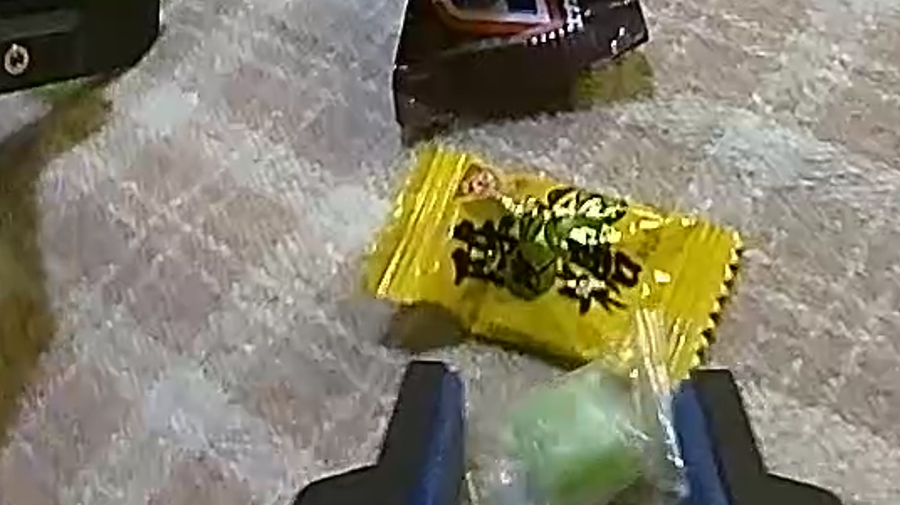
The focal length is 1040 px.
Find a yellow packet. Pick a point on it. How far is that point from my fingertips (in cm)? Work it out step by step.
Where the fingertips would meet: at (563, 421), depth ~ 12.9 cm
Yellow packet: at (534, 262), depth ~ 13.8 cm
Forward = object depth - fingertip depth = 13.8 - 12.9 = 0.9 cm
Right of the fingertips ~ -0.4 cm
Down from the fingertips ~ -2.0 cm
Straight-line distance = sqrt(forward**2 + right**2 + down**2) = sqrt(0.9**2 + (-0.4)**2 + (-2.0)**2) = 2.2 cm
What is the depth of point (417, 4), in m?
0.165
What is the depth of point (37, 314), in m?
0.154
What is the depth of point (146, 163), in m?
0.170
